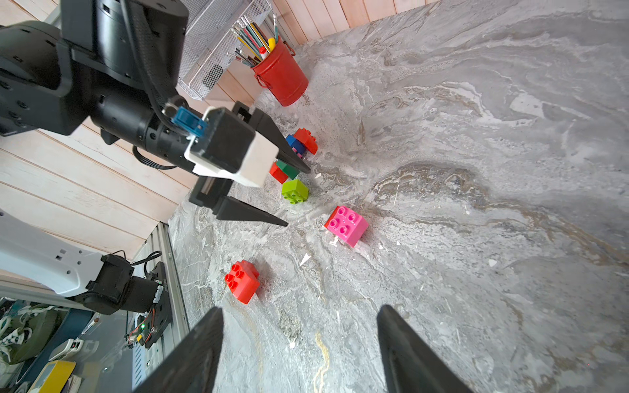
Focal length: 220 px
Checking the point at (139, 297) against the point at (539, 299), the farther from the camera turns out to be the point at (139, 297).
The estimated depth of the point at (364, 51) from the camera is 47 centimetres.
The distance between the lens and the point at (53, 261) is 33 centimetres.
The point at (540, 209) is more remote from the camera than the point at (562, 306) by 3 centimetres.
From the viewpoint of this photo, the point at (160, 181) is 70 centimetres away.
